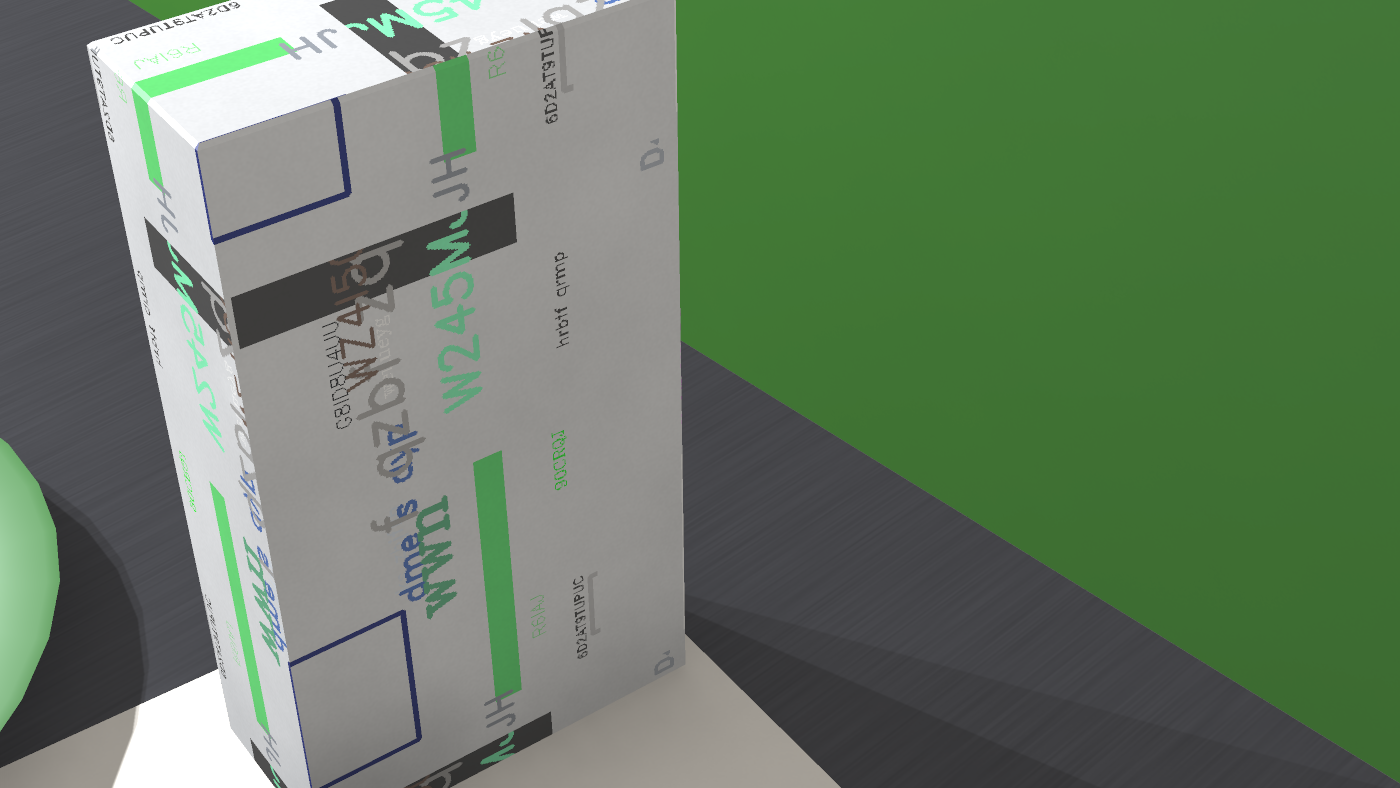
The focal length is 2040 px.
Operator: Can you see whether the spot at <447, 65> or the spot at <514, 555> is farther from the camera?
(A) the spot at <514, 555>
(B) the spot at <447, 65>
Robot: A
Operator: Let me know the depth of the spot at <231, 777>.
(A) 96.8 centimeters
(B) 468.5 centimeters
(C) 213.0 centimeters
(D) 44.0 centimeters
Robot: D
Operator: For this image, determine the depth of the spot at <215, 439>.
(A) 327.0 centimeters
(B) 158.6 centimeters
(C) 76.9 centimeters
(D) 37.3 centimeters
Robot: D
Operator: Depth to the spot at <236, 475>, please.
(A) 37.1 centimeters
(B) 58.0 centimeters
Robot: A
